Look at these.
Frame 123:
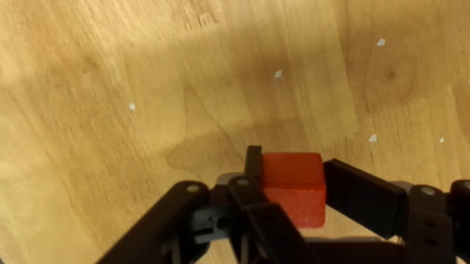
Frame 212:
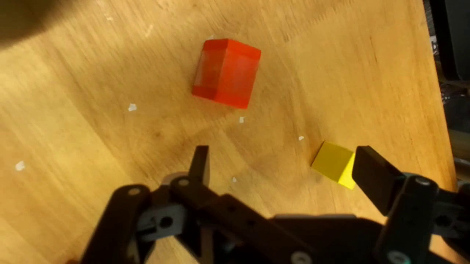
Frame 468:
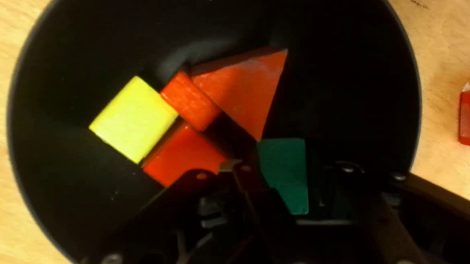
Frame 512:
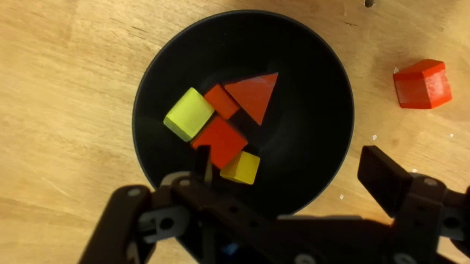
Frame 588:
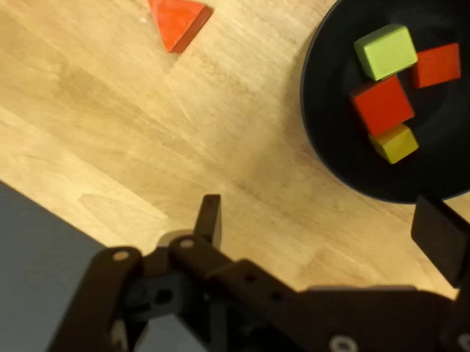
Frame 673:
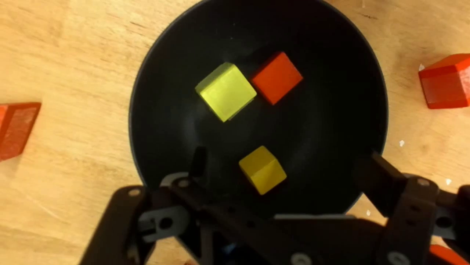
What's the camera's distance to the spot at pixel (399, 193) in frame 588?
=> 27.4 centimeters
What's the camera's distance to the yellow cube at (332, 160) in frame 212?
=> 23.2 centimeters
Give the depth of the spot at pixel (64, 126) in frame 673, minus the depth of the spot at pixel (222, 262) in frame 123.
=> -5.6 centimeters
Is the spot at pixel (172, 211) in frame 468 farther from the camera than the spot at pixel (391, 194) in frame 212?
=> no
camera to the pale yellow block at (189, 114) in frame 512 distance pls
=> 22.7 centimeters
